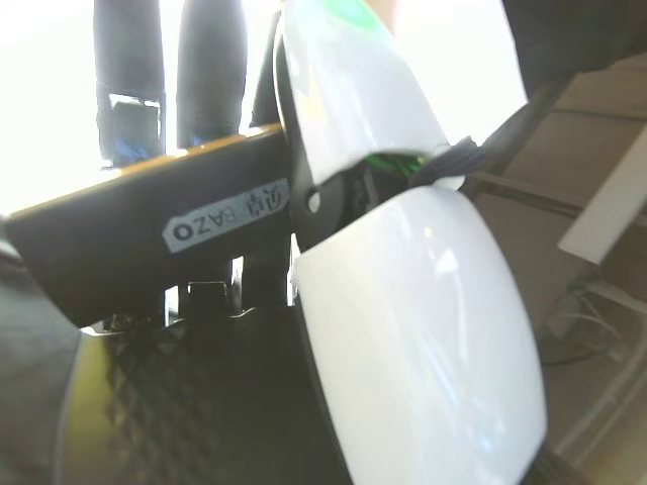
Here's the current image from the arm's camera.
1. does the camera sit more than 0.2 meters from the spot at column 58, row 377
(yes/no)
Yes
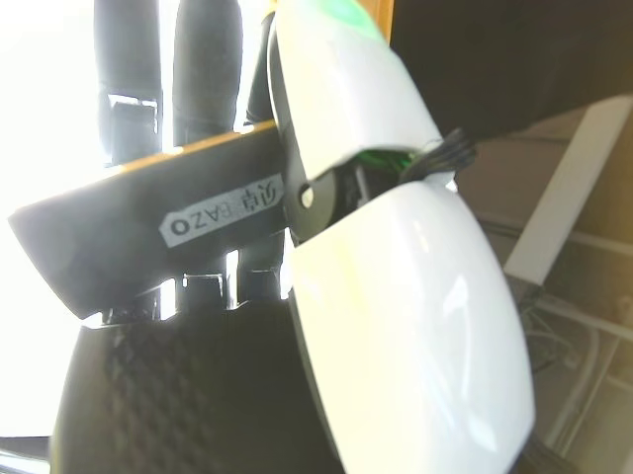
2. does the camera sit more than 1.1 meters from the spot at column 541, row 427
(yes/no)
Yes
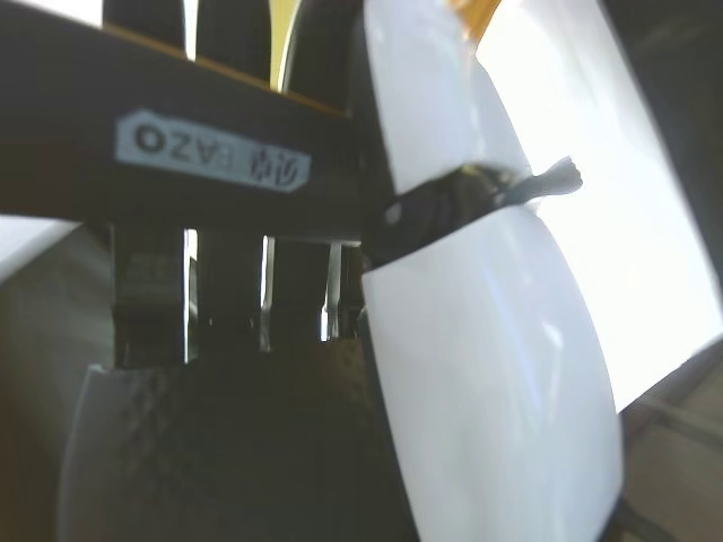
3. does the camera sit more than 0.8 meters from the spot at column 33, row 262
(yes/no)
No
